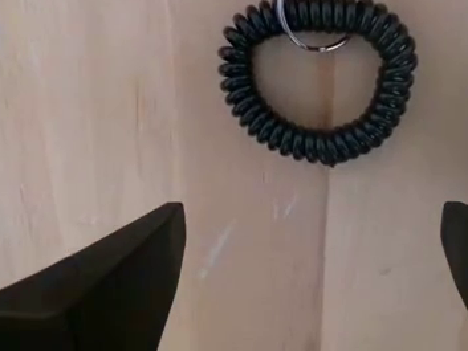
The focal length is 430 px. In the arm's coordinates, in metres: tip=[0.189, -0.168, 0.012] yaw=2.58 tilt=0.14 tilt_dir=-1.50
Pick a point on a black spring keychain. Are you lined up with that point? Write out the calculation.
Black spring keychain: pixel (325, 13)
Spot straight below the gripper: (317, 194)
Gap right in the picture ~ 0.001 m
Gap up in the picture ~ 0.053 m
Picture right, in the arm's axes = (cos(yaw), sin(yaw)) = (cos(2.58), sin(2.58)) = (-0.846, 0.533)
Picture up, in the arm's axes = (-sin(yaw), cos(yaw)) = (-0.533, -0.846)
Move = gap right * picture right + gap up * picture up = 0.001 * (-0.846, 0.533) + 0.053 * (-0.533, -0.846) = (-0.029, -0.044) m
Target = tip + move = (0.189, -0.168) + (-0.029, -0.044) = (0.160, -0.212) m
Length of the move = sqrt((-0.029)**2 + (-0.044)**2) = 0.053 m
Lined up (within 0.02 m)? 0.053 >= 0.02, so no
